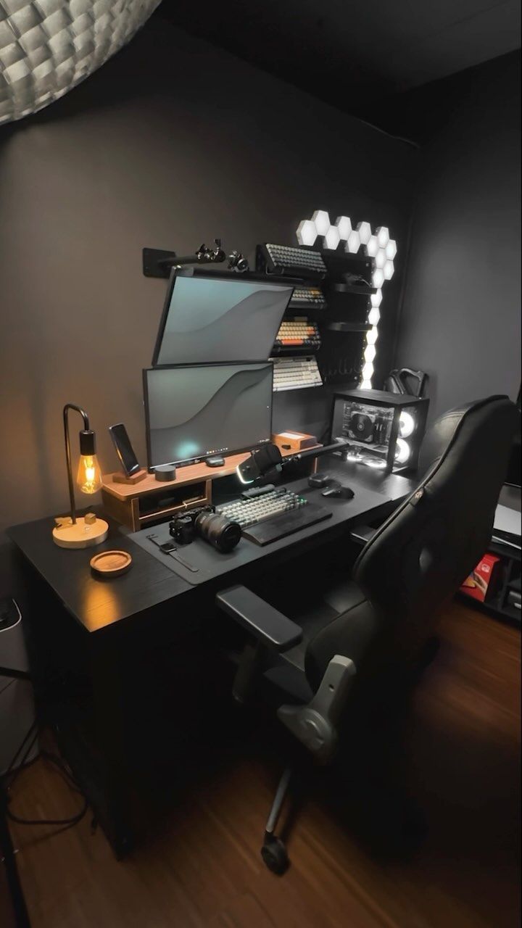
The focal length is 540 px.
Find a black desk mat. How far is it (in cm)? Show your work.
Pixel: (249, 549)
Edges: (162, 562), (386, 501)
Apparent size = sqrt((386 - 162)**2 + (562 - 501)**2) = 232 px
Physical size ~ 67.0 cm
Distance from the camera = focal length * physical size / apparent size = 540 * 67.0 / 232 = 155.9 cm
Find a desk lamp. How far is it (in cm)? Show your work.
Pixel: (86, 484)
Edges: (79, 407), (81, 546)
Apparent size = sqrt((81 - 79)**2 + (546 - 407)**2) = 139 px
Physical size ~ 39.9 cm
Distance from the camera = focal length * physical size / apparent size = 540 * 39.9 / 139 = 155.0 cm
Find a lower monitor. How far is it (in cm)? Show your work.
Pixel: (206, 410)
Edges: (147, 423), (271, 395)
Apparent size = sqrt((271 - 147)**2 + (423 - 395)**2) = 127 px
Physical size ~ 44.1 cm
Distance from the camera = focal length * physical size / apparent size = 540 * 44.1 / 127 = 187.5 cm
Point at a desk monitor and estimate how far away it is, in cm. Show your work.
Pixel: (219, 318)
Edges: (158, 331), (288, 301)
Apparent size = sqrt((288 - 158)**2 + (331 - 301)**2) = 133 px
Physical size ~ 44.4 cm
Distance from the camera = focal length * physical size / apparent size = 540 * 44.4 / 133 = 180.3 cm
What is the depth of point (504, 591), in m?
2.37
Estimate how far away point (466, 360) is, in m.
2.51
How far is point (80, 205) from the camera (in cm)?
164.3
